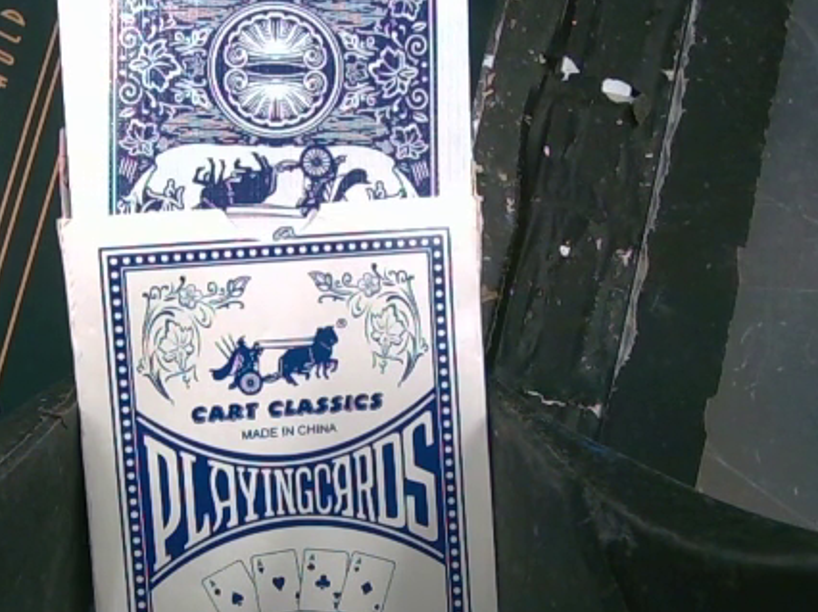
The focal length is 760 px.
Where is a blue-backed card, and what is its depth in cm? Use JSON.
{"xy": [273, 39], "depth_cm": 11.9}
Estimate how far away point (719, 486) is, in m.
0.385
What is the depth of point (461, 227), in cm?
11.9
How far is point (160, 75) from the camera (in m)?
0.117
